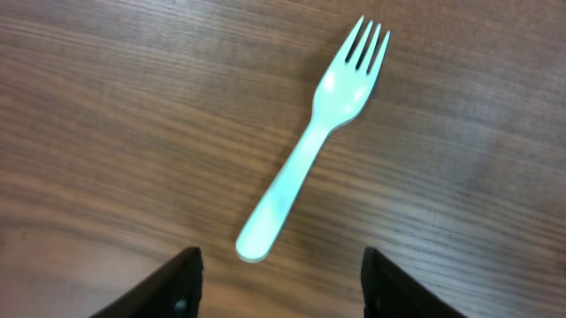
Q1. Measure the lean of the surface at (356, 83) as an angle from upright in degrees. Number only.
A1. 88

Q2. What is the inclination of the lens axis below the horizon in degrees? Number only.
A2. 67

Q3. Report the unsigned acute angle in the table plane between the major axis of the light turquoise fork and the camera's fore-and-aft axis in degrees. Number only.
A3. 26

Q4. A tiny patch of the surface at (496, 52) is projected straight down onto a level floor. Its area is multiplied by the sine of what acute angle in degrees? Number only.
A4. 90

